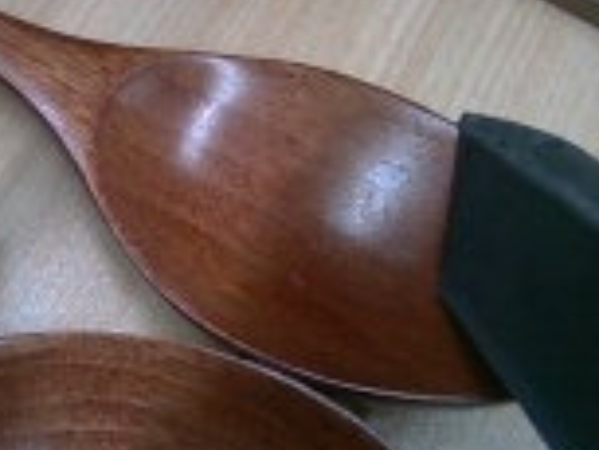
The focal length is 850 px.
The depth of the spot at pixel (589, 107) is 0.144 meters.
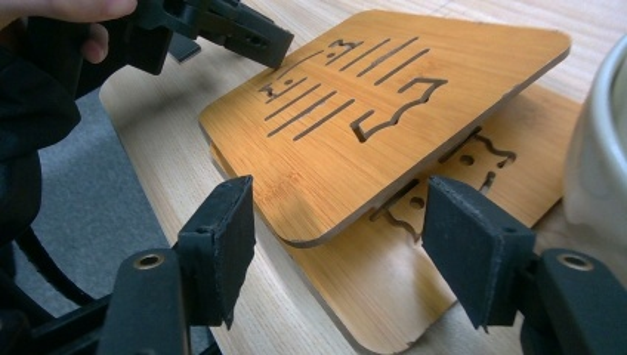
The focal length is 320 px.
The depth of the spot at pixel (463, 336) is 0.113 meters.
